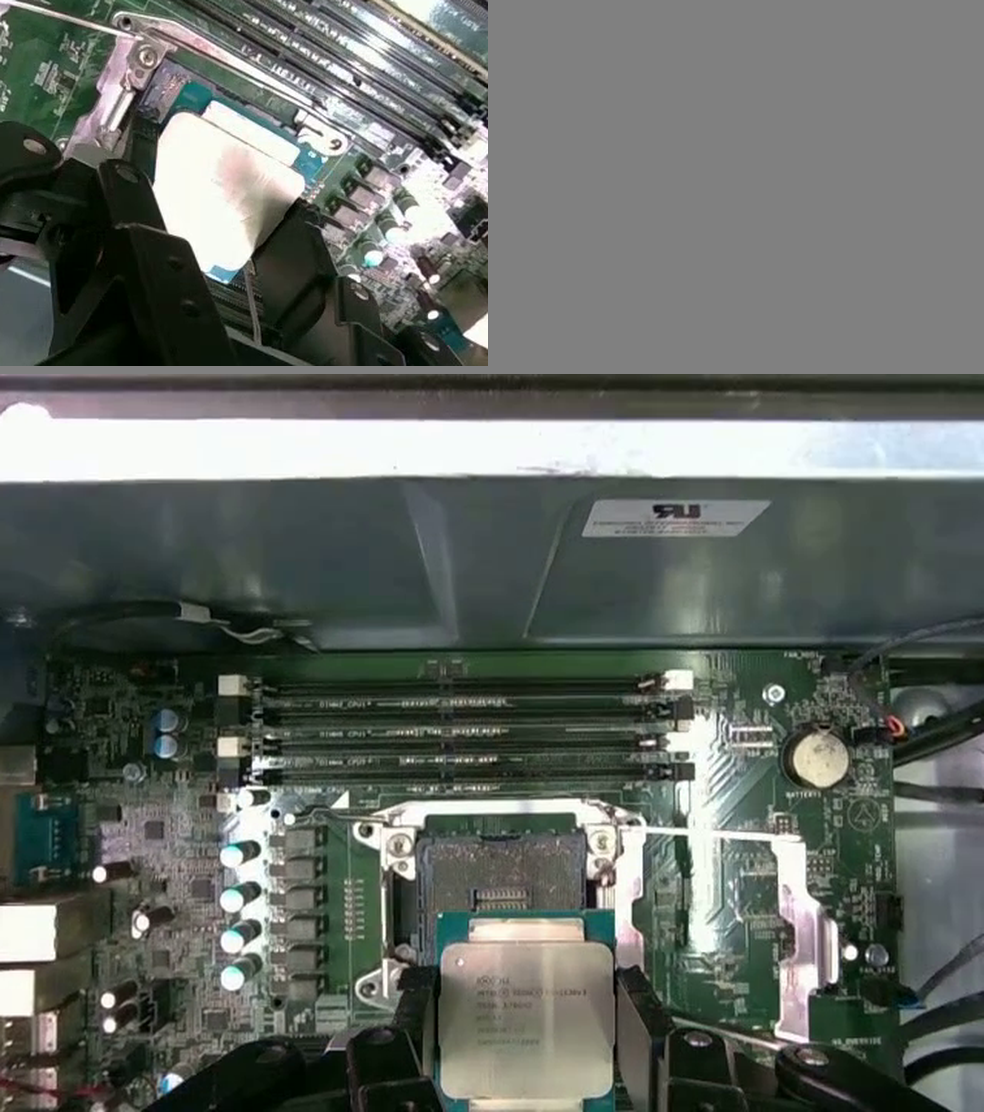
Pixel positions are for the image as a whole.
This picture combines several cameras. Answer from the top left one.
What distance separates the cpu at (225, 195) from the camera? No need to be exact. Tell me briefly.
Answer: I'd say 15 cm.
What is the distance between the camera and the point at (250, 69)? No need to be exact. Tell me briefly.
Answer: 20 cm from the camera.
Depth estimate for the point at (235, 106), please. No need to be exact. Tell me briefly.
Answer: 14 cm from the camera.
Between the point at (211, 230) and the point at (152, 223), what's closest to the camera? Tell me briefly.
Answer: The point at (152, 223) is the nearer one.
Estimate depth: the point at (484, 138). No need to be exact. Tell me briefly.
Answer: Depth: 20 cm.
What distance is the point at (150, 99) from the camera at? No need to be exact. Tell me briefly.
Answer: That's 20 cm.
What's the camera's distance to the point at (224, 247)? No need to be exact. Tell me briefly.
Answer: The camera is 16 cm from the point at (224, 247).
